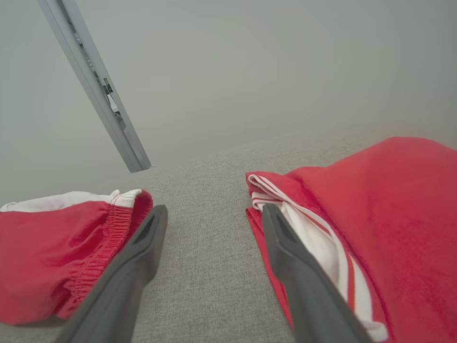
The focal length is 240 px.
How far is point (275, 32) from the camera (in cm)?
51.0
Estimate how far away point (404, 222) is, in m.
0.144
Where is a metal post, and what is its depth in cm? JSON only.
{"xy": [97, 90], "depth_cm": 58.9}
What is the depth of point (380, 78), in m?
0.551
